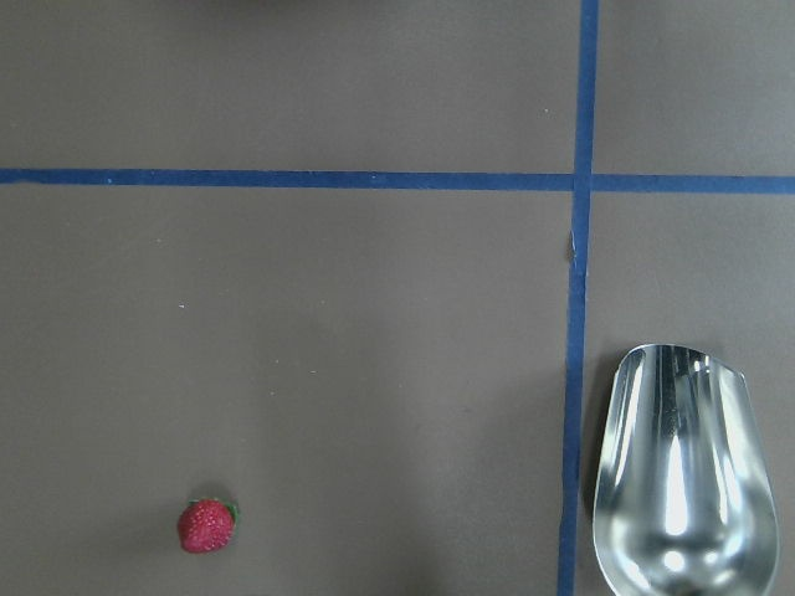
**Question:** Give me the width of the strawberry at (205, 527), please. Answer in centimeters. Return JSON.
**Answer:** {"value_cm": 3.2}

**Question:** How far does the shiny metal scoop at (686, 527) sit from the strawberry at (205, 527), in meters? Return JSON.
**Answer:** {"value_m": 0.276}

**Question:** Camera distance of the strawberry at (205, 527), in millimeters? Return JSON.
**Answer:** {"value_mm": 336}

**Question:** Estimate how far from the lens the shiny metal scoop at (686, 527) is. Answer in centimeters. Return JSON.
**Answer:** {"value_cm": 32.4}

